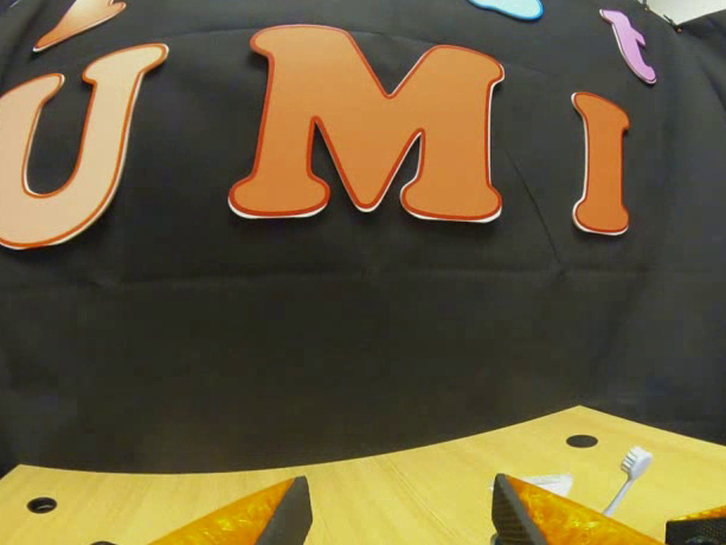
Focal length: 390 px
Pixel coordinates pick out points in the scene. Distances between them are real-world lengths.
Please estimate how far the spot at pixel 312,135 lies from the spot at pixel 429,213.
Answer:
It's about 0.193 m.
How much distance lies between the spot at pixel 96,288 and the spot at pixel 140,276, point to point?
Answer:
That's roughly 0.066 m.
The spot at pixel 717,218 — depth?
Answer:
The depth is 0.566 m.
What distance separates the spot at pixel 429,213 from the camera?
Answer:
The camera is 0.501 m from the spot at pixel 429,213.
Is it the spot at pixel 656,451 or the spot at pixel 624,236 that's closer to the camera?
Answer:
The spot at pixel 656,451 is closest.
How far off is the spot at pixel 96,288 from whoever took this picture?
Answer:
0.390 m or so.
what is distance of the spot at pixel 140,276 to the camera
Answer:
I'd say 0.406 m.
Give me the depth of the spot at pixel 312,135.
Answer:
It's about 0.436 m away.
